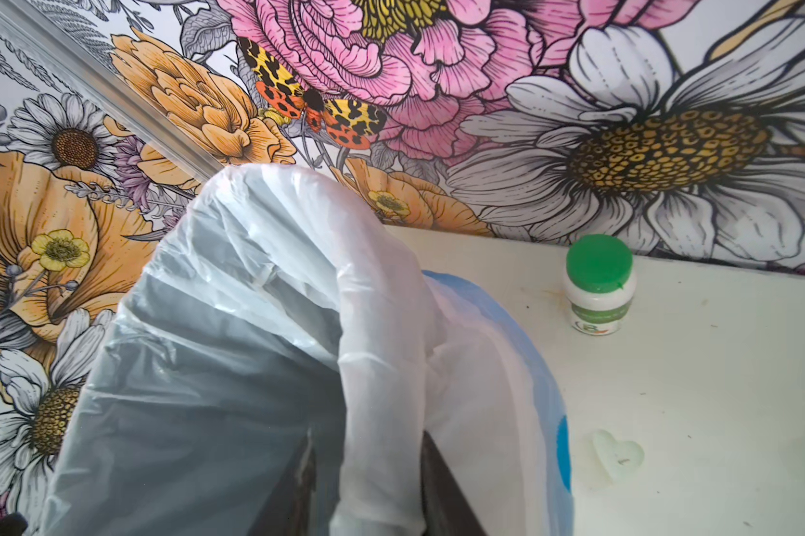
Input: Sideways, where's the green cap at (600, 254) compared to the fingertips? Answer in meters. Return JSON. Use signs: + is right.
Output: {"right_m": 0.176}
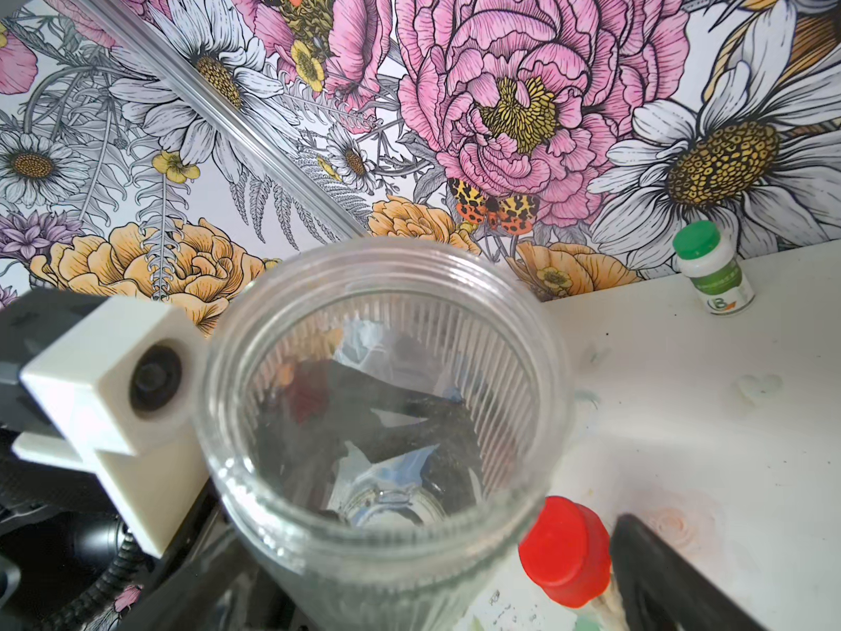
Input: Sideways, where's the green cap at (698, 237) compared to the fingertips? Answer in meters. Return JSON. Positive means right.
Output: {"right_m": 0.274}
